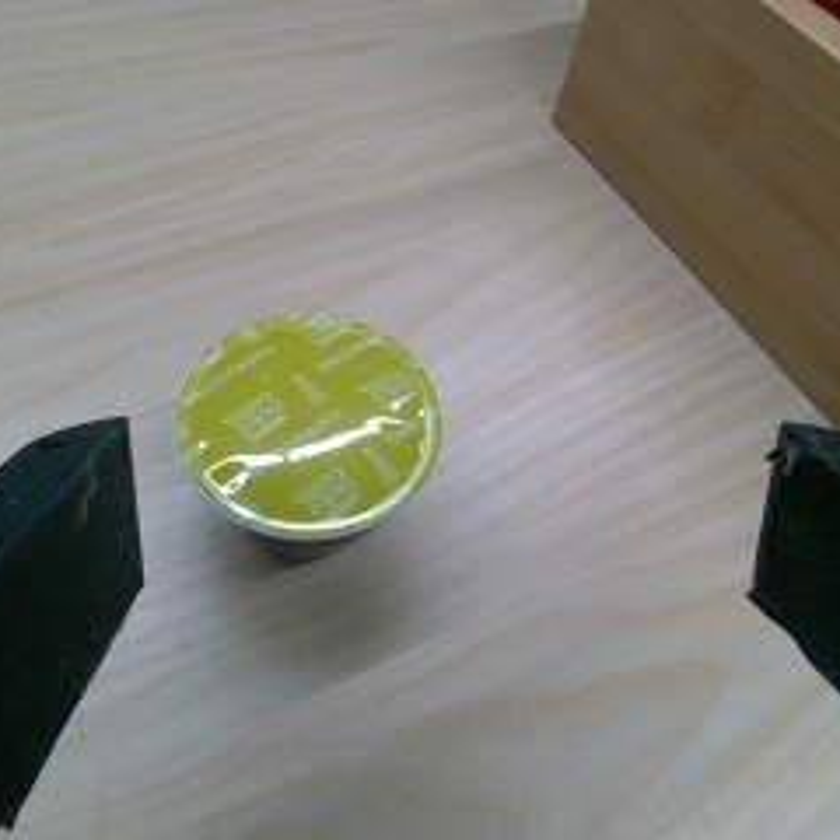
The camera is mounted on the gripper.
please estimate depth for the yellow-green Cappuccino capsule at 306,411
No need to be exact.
15 centimetres.
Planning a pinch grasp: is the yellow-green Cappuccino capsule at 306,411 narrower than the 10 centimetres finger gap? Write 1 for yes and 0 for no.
1
